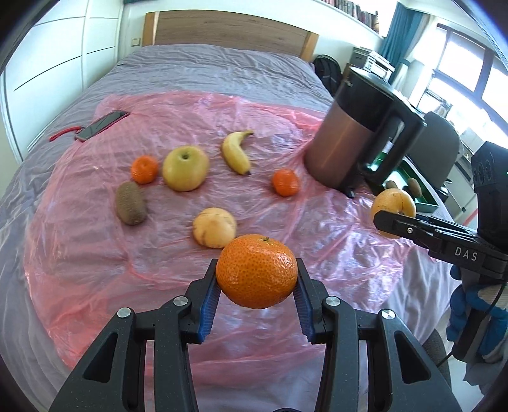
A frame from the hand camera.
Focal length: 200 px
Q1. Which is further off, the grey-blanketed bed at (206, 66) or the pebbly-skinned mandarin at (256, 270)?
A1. grey-blanketed bed

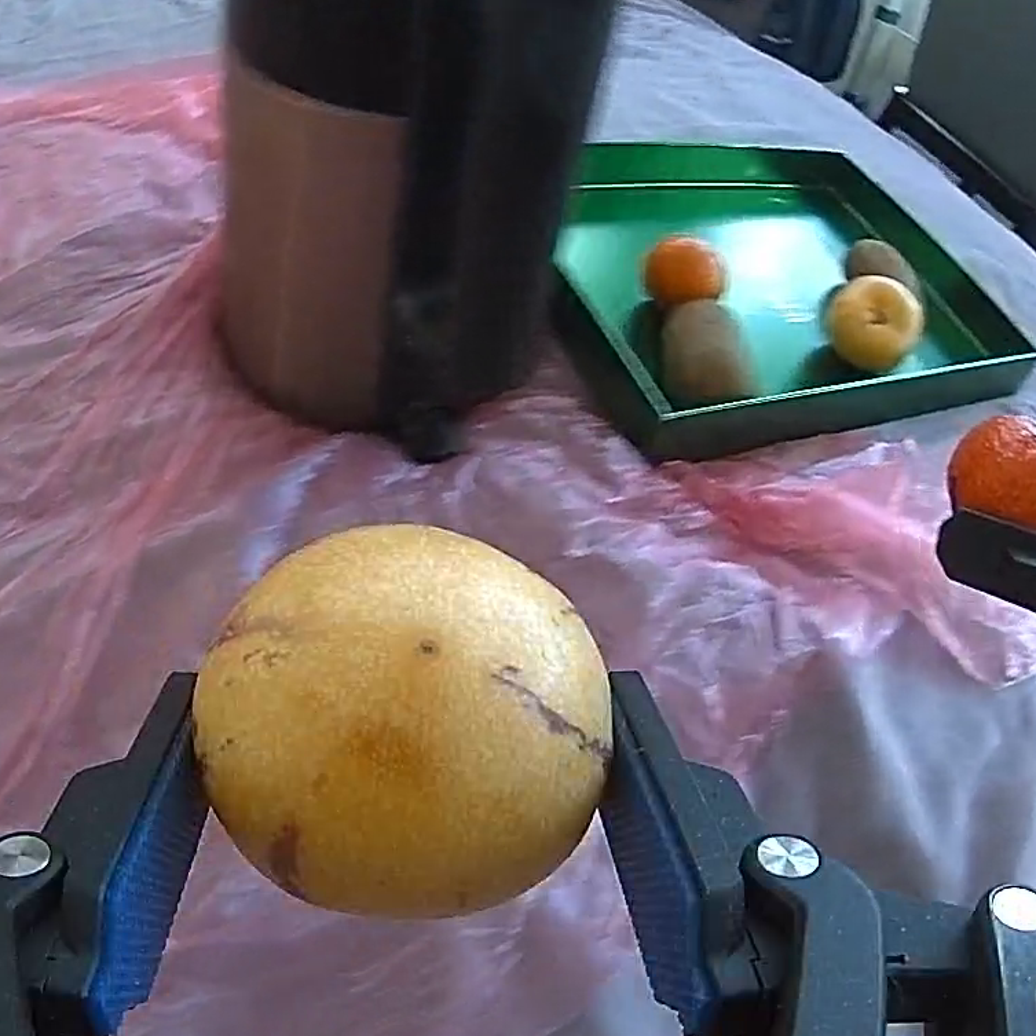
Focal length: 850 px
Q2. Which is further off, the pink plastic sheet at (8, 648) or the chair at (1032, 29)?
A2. chair

